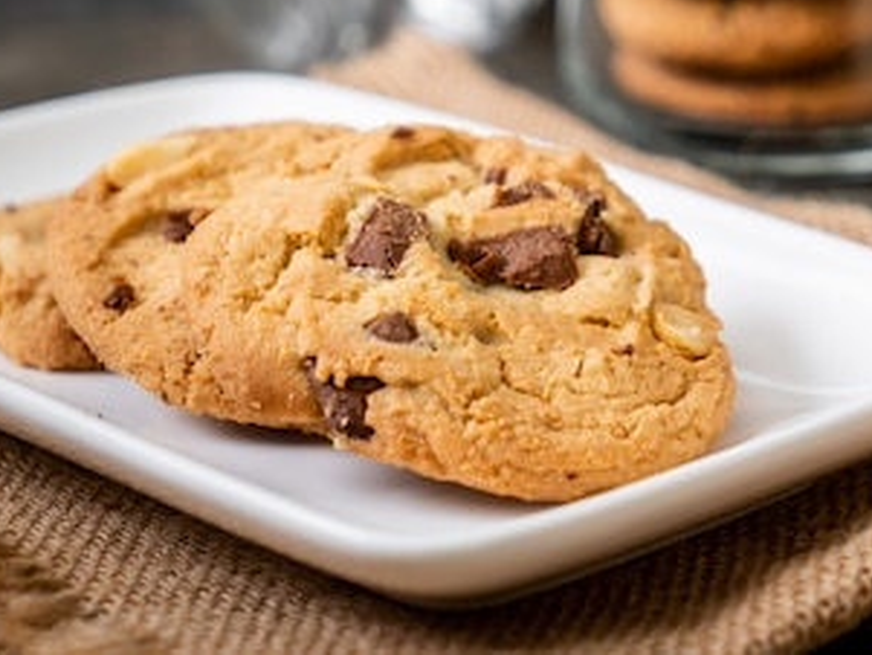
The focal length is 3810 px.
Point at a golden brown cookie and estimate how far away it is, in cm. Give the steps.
Pixel: (464, 314)
Opposite edges: (186, 244), (731, 378)
Span in pixels = √((731 − 186)² + (378 − 244)²) = 561 px
True span ≈ 7.9 cm
Distance = focal length × true span / span in pixels = 3810 × 7.9 / 561 = 53.7 cm
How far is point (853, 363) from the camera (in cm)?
56.9
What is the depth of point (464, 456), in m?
0.52
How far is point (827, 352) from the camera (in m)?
0.57
